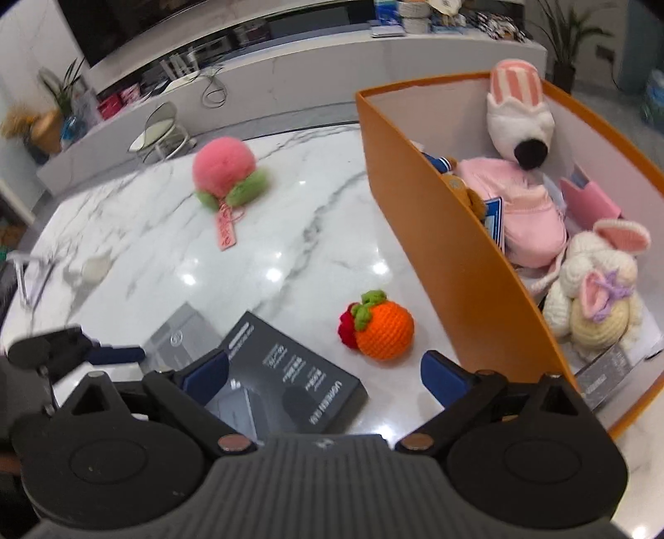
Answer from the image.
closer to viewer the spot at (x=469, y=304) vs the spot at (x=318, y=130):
the spot at (x=469, y=304)
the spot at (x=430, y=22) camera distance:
98.7 cm
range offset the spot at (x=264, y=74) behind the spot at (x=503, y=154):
92.6 cm
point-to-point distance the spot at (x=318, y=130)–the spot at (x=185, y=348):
34.5 cm
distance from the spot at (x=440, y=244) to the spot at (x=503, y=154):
17.8 cm
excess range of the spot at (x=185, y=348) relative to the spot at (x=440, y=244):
5.7 cm
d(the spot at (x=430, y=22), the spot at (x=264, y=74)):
81.8 cm
